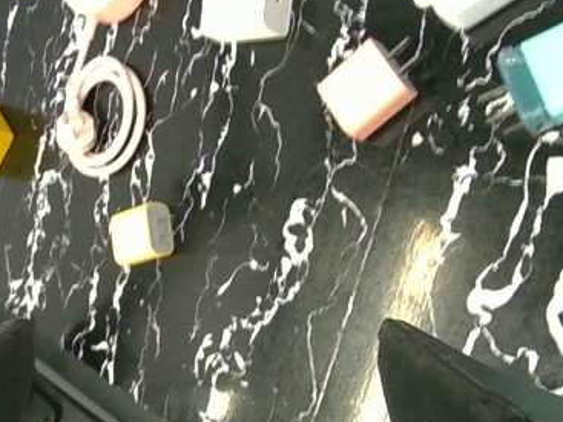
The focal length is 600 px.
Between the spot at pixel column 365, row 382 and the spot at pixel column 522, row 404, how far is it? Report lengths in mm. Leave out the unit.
294

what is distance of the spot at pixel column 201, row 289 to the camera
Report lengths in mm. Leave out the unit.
456

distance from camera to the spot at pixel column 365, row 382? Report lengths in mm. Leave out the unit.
375

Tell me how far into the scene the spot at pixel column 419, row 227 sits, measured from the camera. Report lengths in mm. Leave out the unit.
366

